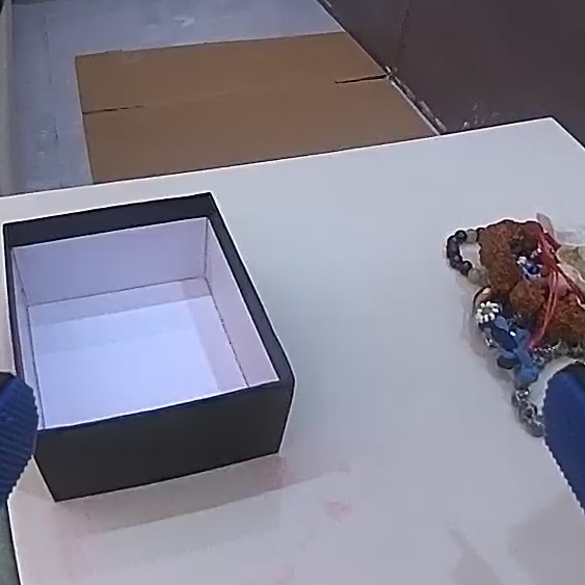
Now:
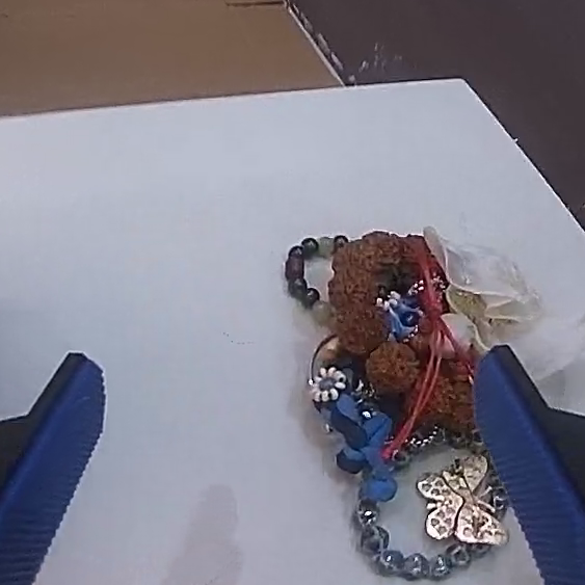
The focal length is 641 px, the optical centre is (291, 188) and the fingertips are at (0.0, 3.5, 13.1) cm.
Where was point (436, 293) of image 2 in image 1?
[550, 254]
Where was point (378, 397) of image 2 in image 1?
[521, 321]
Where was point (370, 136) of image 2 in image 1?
[486, 163]
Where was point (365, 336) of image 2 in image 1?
[507, 277]
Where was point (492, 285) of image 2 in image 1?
out of view
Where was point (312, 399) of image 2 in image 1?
[477, 325]
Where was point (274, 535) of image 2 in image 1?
[459, 412]
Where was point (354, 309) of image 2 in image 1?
[498, 263]
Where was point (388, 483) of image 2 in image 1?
[533, 370]
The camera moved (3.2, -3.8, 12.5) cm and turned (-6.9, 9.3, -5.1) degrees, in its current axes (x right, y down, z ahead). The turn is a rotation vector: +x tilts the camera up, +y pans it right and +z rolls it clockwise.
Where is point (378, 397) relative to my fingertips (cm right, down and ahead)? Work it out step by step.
Same point in image 1: (521, 321)
Lens distortion: large, but it mostly cancels out here
Corrected for the turn = (521, 321) rotated by (6.9, -9.3, 5.1) degrees = (398, 252)
Shift in y = 252 - 397 = -145 px
Pixels from centre = 252 - 188 = 64 px
Depth = (focal length * move down - pixels from centre * move ahead) / shift = (641 * (-3.8) - 64 * 12.5) / (-145) = (-2435.8 - 800) / (-145) = -3235.8 / (-145) = 22.3 cm
Right of the camera ~ 3.2 cm
Down from the camera ~ 7.6 cm
Offset = (right, down, depth) - fingertips = (3.2, 7.6, 22.3) - (0.0, 3.5, 13.1) = (3.2, 4.1, 9.2) cm
Is that point where the fingertips would close? no
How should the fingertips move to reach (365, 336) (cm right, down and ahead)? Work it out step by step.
Same point in image 1: (507, 277)
Lens distortion: small
Corrected for the turn = (507, 277) rotated by (6.9, -9.3, 5.1) degrees = (390, 211)
Shift in y = 211 - 336 = -125 px
Pixels from centre = 211 - 188 = 23 px
Depth = (focal length * move down - pixels from centre * move ahead) / shift = (641 * (-3.8) - 23 * 12.5) / (-125) = (-2435.8 - 287.5) / (-125) = -2723.3 / (-125) = 21.8 cm
Right of the camera = (x - centre x) * depth / focal length = (365 - 291) * 21.8 / 641 = 2.5 cm
Down from the camera = (y - centre y) * depth / focal length = (336 - 188) * 21.8 / 641 = 5.0 cm
Offset = (right, down, depth) - fingertips = (2.5, 5.0, 21.8) - (0.0, 3.5, 13.1) = (2.5, 1.5, 8.7) cm
Is that point where the fingertips would close? no
